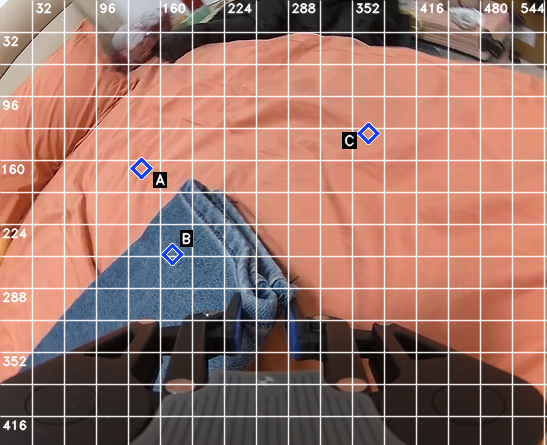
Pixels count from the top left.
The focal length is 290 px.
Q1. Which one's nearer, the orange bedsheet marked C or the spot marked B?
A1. the spot marked B

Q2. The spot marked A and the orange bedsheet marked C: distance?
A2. ~31.1 centimetres

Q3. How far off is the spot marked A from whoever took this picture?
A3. ~38.6 centimetres

